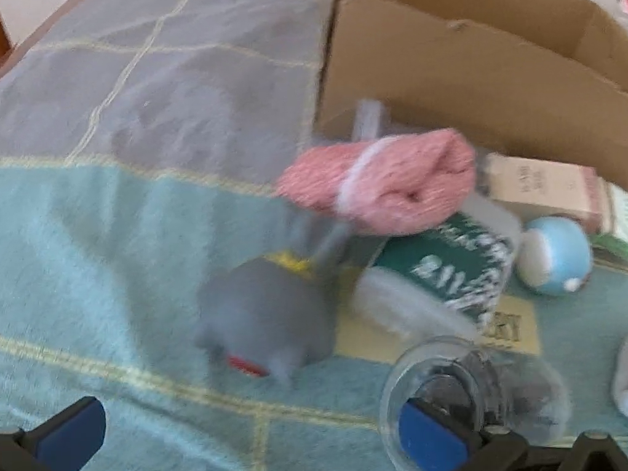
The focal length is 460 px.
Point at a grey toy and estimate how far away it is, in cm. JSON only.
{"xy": [266, 314], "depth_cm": 18.1}
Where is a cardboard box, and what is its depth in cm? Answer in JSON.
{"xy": [461, 39], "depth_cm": 20.2}
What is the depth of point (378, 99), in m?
0.25
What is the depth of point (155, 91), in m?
0.30
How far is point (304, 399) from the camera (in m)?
0.20
